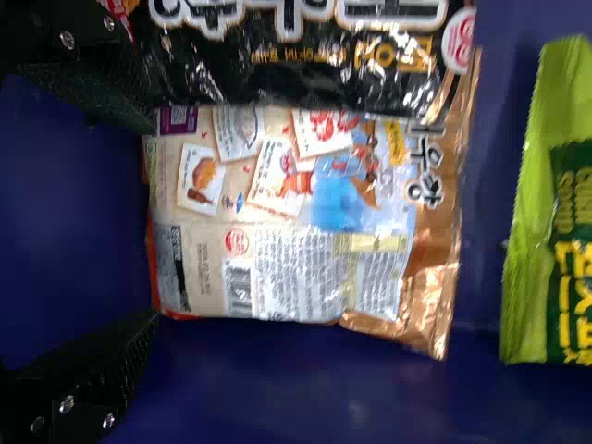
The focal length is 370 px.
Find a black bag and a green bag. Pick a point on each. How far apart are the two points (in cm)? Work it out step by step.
Black bag: pixel (296, 55), depth ≈ 16.7 cm
Green bag: pixel (555, 260), depth ≈ 17.5 cm
Offset across the image ≈ 15.8 cm
Depth offset = 17.5 - 16.7 = 0.8 cm
Total distance = sqrt(offset across the image^2 + depth offset^2) = sqrt(15.8^2 + 0.8^2) = 15.8 cm
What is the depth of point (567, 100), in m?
0.165
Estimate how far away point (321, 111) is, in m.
0.196
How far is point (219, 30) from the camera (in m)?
0.172
